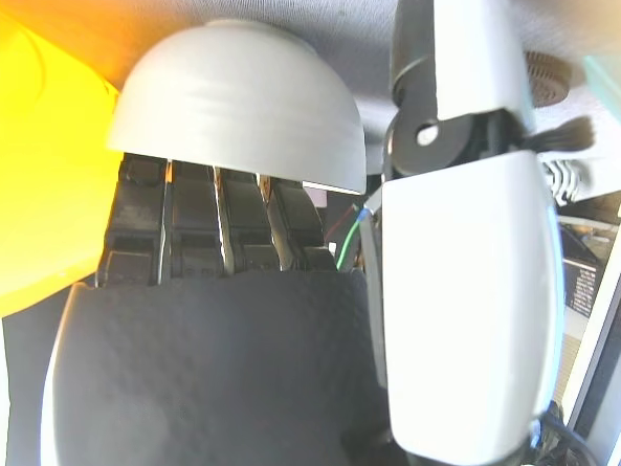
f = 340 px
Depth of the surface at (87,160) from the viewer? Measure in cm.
About 20 cm
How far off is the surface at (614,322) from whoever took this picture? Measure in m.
About 0.36 m
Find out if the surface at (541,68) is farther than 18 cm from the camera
No
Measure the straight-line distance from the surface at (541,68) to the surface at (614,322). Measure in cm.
About 40 cm
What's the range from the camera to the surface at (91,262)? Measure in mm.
About 207 mm
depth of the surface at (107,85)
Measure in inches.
About 9 in
